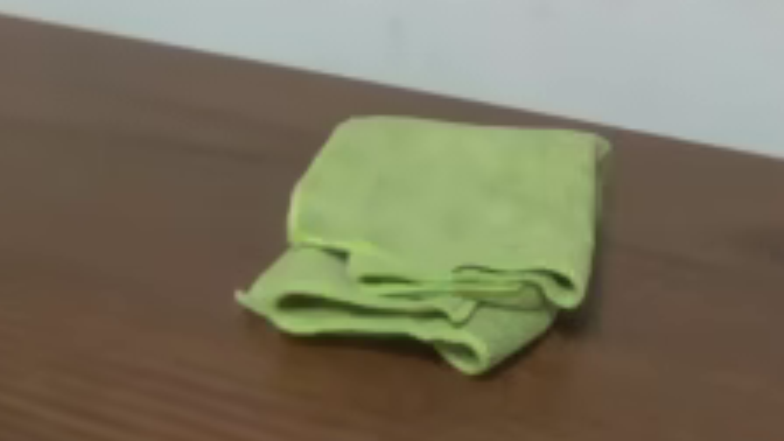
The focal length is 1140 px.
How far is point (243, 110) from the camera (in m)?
0.62
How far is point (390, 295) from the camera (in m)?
0.42
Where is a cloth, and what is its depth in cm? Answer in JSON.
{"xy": [428, 236], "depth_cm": 44.7}
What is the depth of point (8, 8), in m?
0.77
